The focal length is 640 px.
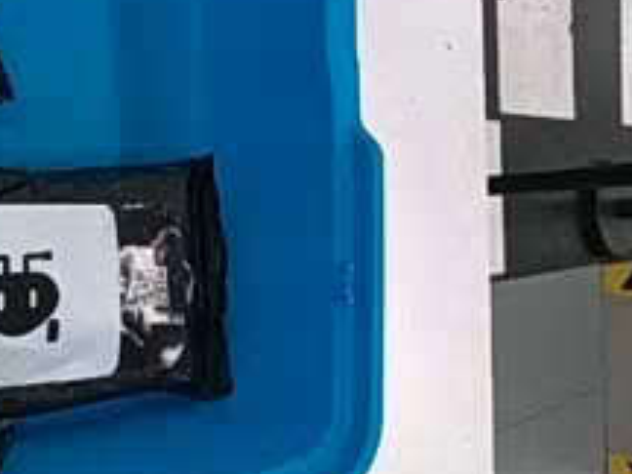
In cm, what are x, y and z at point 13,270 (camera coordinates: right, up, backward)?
(-8.7, -1.0, -17.3)

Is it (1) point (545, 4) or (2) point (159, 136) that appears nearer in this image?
(2) point (159, 136)

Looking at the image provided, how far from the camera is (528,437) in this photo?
6.070 ft

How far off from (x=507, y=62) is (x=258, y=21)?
1.684 metres

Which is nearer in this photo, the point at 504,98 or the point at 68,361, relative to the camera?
the point at 68,361

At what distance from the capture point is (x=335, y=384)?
8.48 inches

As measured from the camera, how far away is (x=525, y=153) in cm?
184.3

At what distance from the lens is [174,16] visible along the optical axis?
0.782ft

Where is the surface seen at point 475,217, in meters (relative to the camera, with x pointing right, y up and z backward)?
(0.092, 0.011, -0.389)

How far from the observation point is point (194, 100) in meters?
0.241

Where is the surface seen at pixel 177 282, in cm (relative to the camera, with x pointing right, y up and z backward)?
(-4.8, -1.5, -21.2)

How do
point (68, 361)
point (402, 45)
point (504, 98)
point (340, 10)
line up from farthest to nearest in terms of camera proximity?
point (504, 98), point (402, 45), point (340, 10), point (68, 361)

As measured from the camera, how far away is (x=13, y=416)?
6.95 inches

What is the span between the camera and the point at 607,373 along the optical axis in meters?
2.167

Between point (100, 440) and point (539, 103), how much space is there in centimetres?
188.6

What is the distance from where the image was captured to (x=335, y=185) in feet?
0.708

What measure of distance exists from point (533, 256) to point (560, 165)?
0.300 meters

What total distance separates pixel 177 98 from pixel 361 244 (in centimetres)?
8.9

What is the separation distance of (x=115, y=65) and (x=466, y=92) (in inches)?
8.84

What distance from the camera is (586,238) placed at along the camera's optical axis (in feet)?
6.854

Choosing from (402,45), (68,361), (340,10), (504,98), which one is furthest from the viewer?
(504,98)

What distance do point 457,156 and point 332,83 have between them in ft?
0.582

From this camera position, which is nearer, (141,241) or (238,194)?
(141,241)
